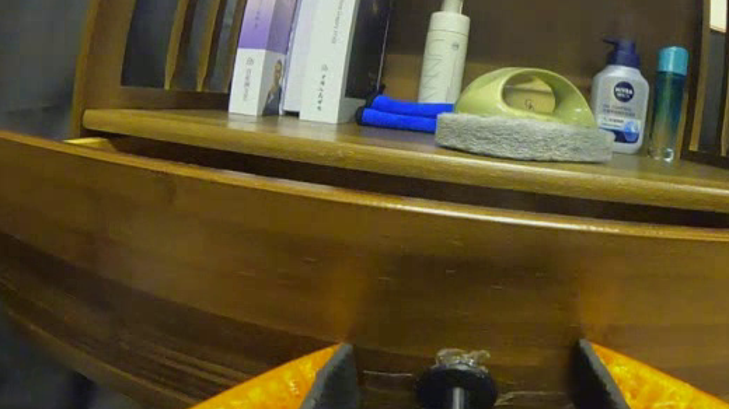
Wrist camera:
Less than 34 centimeters between the lens and pixel column 487, row 268?
A) Yes
B) No
Answer: A)
Say the depth of pixel column 708, row 378.
A) 4.6 centimeters
B) 21.3 centimeters
C) 7.7 centimeters
D) 12.8 centimeters
Answer: D)
Give the depth of pixel column 107, row 231 relative to the camera.
A) 28.1 centimeters
B) 7.0 centimeters
C) 17.7 centimeters
D) 11.1 centimeters
Answer: C)
Work out how far pixel column 111, row 63 is from the camera's viewpoint.
A) 13.5 centimeters
B) 28.1 centimeters
C) 6.5 centimeters
Answer: B)
For the log: distance between pixel column 708, row 378 and pixel column 107, row 231?
A) 50.2 centimeters
B) 12.7 centimeters
C) 25.3 centimeters
Answer: C)
Check if pixel column 642, row 271 is closer to camera than pixel column 174, row 271.
A) Yes
B) No
Answer: A)
